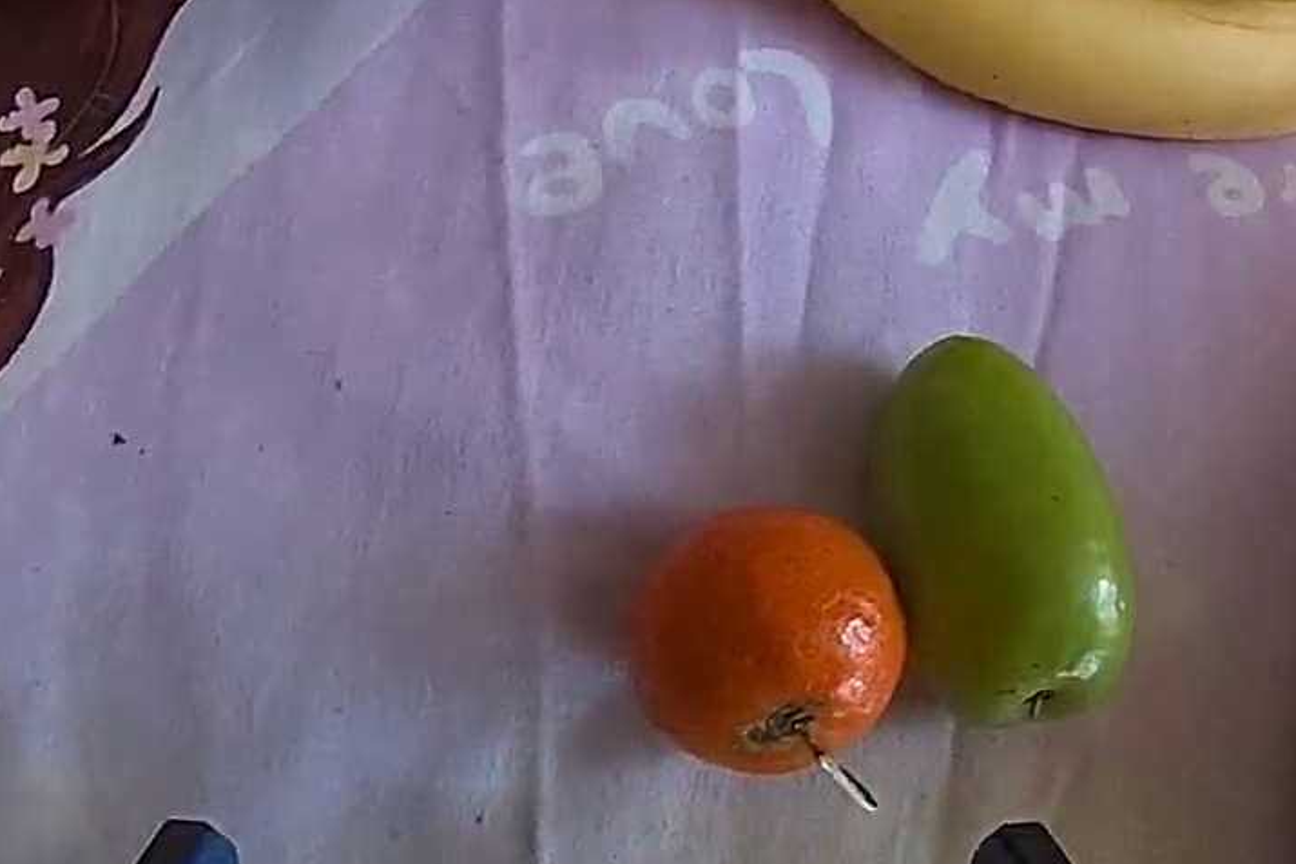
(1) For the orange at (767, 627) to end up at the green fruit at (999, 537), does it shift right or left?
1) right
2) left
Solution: 1
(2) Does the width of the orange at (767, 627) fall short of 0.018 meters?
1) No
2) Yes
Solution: 1
